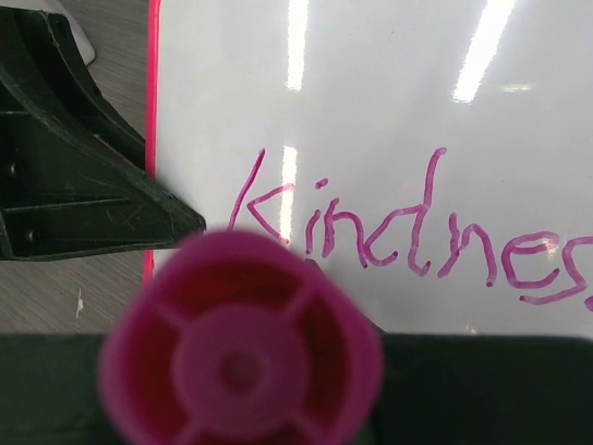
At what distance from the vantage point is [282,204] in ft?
0.57

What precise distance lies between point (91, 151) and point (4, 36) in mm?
50

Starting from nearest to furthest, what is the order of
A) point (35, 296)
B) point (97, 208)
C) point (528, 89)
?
point (528, 89)
point (97, 208)
point (35, 296)

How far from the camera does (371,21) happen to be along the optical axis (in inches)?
5.74

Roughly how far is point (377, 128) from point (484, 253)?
57mm

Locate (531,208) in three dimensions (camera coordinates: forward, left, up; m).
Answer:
(0.138, -0.076, 0.004)

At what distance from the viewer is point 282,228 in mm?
177

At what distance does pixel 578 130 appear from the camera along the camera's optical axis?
129 millimetres

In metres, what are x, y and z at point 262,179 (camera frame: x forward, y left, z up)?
(0.176, 0.014, 0.018)

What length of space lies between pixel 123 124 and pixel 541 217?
0.18 meters

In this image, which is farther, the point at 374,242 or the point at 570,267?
the point at 374,242

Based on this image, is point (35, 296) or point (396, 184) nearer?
point (396, 184)

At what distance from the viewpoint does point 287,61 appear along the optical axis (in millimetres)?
161

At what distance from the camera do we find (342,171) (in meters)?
0.16

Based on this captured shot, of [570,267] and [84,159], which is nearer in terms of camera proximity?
[570,267]

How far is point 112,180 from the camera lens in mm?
178

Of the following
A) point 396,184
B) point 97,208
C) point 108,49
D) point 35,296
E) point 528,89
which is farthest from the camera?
point 108,49

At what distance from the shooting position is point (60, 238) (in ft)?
0.61

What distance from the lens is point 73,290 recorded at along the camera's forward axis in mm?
344

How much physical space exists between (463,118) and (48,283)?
35.0 centimetres

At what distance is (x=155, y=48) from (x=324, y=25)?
0.08m

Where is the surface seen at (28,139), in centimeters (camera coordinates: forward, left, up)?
(16.9, 10.8, 3.4)

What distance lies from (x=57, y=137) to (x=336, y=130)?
11.2 cm
